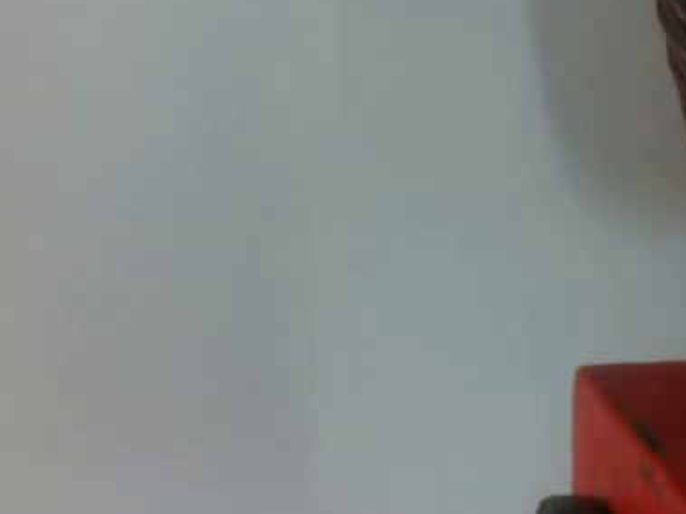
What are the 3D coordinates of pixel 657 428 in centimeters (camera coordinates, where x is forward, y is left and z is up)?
(11.0, -3.2, -1.7)

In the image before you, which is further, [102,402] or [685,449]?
[102,402]

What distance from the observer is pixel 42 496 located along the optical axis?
340mm

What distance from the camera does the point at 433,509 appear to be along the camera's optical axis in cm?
34.4

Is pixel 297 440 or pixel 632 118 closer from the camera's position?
pixel 297 440

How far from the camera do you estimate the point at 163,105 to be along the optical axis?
390mm

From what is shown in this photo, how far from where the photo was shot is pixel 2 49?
0.394 m

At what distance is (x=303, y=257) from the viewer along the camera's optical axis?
0.373 metres

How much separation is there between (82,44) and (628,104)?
196 mm

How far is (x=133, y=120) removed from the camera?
0.388 metres

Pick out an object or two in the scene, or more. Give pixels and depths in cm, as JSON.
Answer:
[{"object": "pale counter", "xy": [190, 270], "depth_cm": 36.9}]

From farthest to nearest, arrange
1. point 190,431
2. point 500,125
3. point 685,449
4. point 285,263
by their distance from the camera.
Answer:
1. point 500,125
2. point 285,263
3. point 190,431
4. point 685,449

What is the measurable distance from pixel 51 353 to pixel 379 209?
0.382ft

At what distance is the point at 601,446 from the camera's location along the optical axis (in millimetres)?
122

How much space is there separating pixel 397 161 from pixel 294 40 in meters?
0.060

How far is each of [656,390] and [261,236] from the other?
0.850ft

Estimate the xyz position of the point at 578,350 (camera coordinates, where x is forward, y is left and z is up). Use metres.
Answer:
(0.366, -0.078, -0.031)

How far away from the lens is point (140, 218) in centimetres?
37.5
